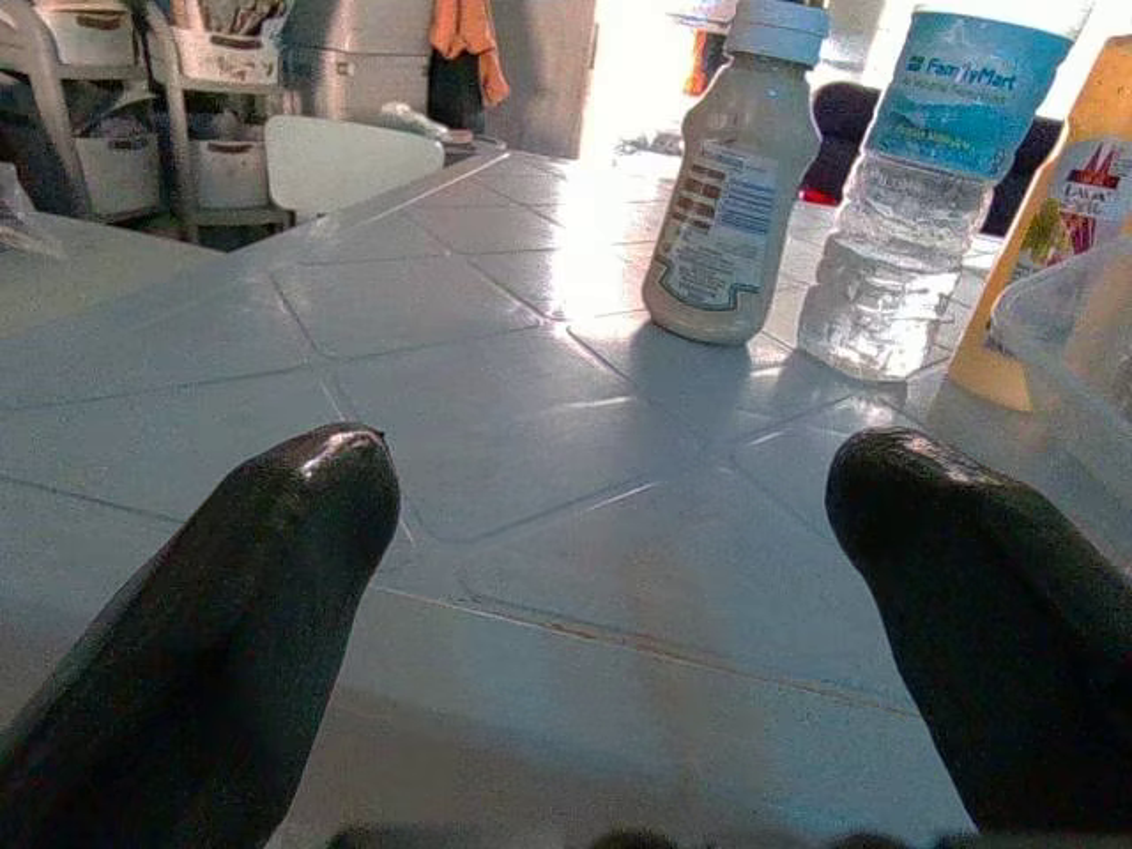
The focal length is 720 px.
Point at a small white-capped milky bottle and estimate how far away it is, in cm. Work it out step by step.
Location: (734, 177)
Edges: (684, 151), (800, 187)
Apparent span = sqrt((800 - 684)^2 + (187 - 151)^2) = 121 px
Actual span: about 5.1 cm
Distance from the camera = focal length * actual span / apparent span = 720 * 5.1 / 121 = 30.3 cm
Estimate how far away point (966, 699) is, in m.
0.075
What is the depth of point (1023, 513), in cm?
6.9
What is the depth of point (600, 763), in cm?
13.1
